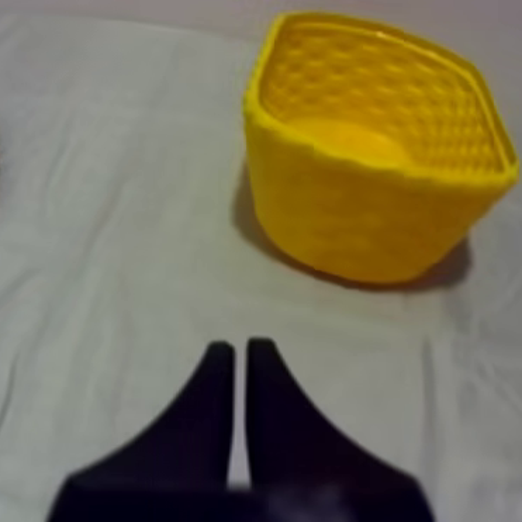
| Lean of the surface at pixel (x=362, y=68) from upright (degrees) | 7 |
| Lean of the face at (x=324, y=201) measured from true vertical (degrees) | 9 |
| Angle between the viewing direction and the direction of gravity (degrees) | 43 |
